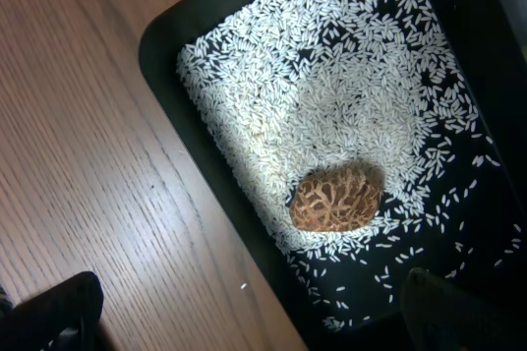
In the image, to point at the black rectangular tray @ (526, 290), up or down for the end effector?
Answer: In the gripper's camera frame, the direction toward the black rectangular tray @ (526, 290) is down.
Given the gripper's current pointing direction, how far ahead of the fingertips is the black rectangular tray @ (526, 290)?
Answer: Ignoring sideways offset, the black rectangular tray @ (526, 290) is ahead of the fingertips along the gripper's axis by 9.3 cm.
Left/right offset of the black rectangular tray @ (526, 290) with respect to the end effector?
Answer: Measured sideways from the fingers, the position of the black rectangular tray @ (526, 290) is 19.3 cm right.
